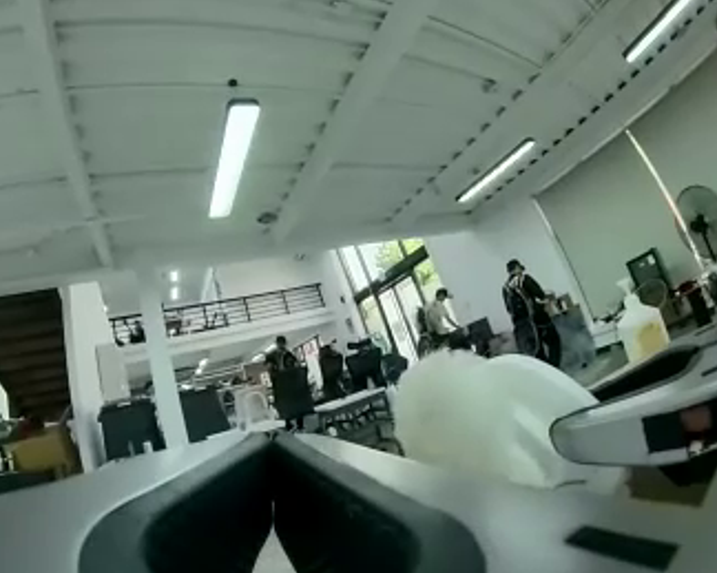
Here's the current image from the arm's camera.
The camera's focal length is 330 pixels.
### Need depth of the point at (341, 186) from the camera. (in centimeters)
~351.3 centimeters

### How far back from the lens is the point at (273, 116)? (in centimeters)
~214.6 centimeters

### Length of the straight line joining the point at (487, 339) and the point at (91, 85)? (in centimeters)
~588.1 centimeters

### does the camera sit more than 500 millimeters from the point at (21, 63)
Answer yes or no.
Yes

